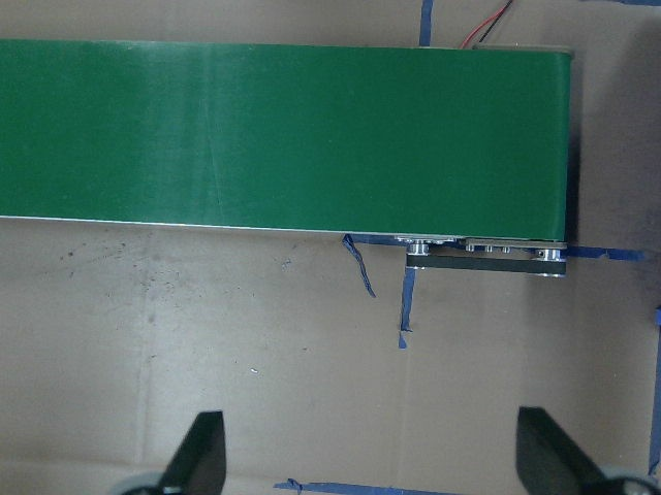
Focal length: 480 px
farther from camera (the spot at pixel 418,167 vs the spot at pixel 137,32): the spot at pixel 137,32
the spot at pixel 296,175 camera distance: 38.7 cm
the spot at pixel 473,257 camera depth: 38.9 cm
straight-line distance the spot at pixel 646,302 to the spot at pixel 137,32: 54.8 cm
